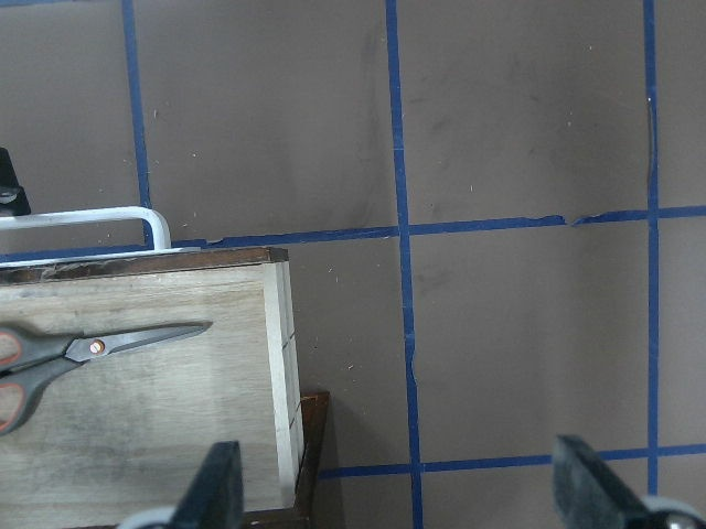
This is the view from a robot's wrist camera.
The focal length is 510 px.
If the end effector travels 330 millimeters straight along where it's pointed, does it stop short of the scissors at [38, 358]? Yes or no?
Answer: No.
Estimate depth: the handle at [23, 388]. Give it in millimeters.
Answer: 369
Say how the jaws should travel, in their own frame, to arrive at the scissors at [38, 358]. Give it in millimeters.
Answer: 242 left, 30 down, 203 forward
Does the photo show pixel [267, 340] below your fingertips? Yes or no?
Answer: No.
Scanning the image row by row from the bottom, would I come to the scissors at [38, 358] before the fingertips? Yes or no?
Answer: No.
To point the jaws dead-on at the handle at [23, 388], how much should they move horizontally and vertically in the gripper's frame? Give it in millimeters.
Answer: 253 left, 52 down
